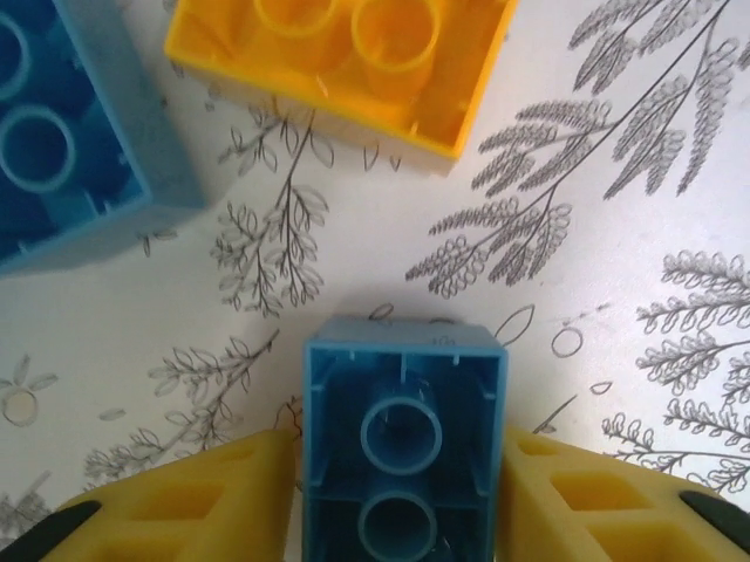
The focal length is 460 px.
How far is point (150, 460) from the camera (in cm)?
10.0
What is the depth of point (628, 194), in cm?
8.8
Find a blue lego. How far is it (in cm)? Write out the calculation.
Position in the image: (404, 395)
Endpoints: (306, 439), (500, 439)
Span in the image = 500 - 306 = 194 px
Real span: about 3.2 cm
Distance = focal length * real span / span in the image = 460 * 3.2 / 194 = 7.6 cm
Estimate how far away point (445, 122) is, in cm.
7.1
